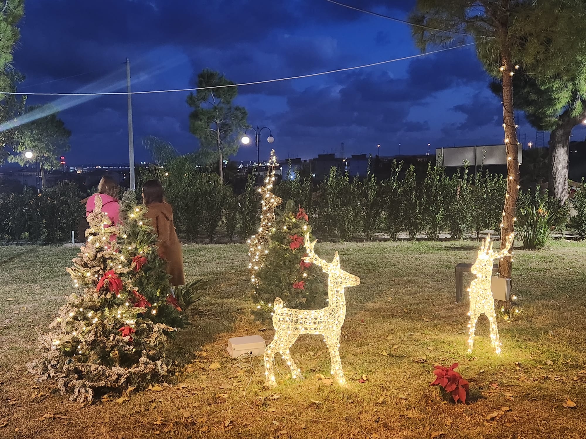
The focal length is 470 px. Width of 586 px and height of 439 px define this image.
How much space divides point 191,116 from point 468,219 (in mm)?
13872

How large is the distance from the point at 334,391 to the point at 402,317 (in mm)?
2388

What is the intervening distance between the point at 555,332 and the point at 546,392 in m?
1.74

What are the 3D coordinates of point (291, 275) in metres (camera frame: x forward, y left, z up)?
(5.64, 0.02, -0.67)

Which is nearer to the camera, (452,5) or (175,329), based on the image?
(175,329)

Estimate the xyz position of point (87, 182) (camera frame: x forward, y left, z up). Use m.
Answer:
(30.73, 13.40, 2.39)

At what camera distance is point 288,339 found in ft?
12.7

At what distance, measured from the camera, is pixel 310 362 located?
4504mm

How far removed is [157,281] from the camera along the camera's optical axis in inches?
186

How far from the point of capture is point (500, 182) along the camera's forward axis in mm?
13641

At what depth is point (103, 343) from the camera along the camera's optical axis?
12.9ft

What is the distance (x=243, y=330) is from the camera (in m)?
5.61

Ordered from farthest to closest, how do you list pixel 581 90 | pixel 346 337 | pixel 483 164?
pixel 483 164 > pixel 581 90 > pixel 346 337

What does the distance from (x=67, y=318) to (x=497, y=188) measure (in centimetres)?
1252

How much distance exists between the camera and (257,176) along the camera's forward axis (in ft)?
52.2

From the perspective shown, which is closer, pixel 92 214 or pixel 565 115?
pixel 92 214

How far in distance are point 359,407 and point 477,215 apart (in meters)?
11.4

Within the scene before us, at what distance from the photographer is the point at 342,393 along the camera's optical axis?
3.84 m

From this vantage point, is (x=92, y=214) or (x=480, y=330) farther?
(x=480, y=330)

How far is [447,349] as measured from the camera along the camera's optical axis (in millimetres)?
4836

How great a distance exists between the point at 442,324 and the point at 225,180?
62.1ft

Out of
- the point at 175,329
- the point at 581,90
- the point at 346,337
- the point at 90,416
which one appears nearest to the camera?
the point at 90,416

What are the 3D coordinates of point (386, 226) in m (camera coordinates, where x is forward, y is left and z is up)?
(14.01, -2.76, -0.20)
